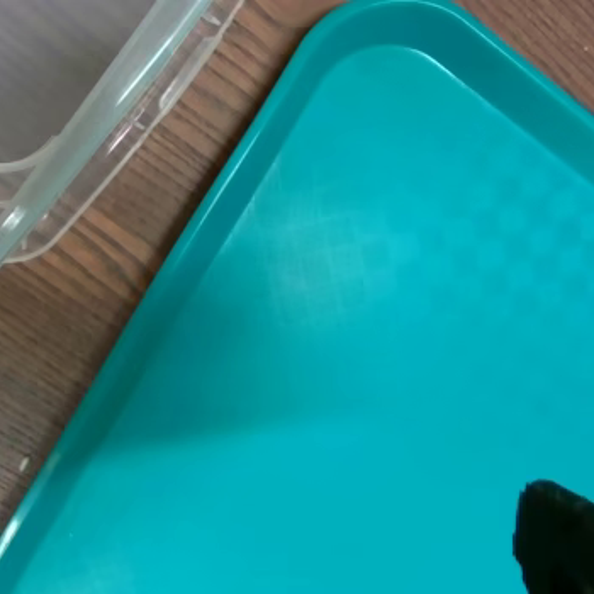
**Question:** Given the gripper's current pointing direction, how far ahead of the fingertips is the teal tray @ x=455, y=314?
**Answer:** 14.1 centimetres from the fingertips.

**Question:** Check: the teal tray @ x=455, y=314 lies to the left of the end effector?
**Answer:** no

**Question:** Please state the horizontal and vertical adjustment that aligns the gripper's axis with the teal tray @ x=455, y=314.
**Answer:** It's 8.6 centimetres to the right and 3.5 centimetres down in the gripper's frame.

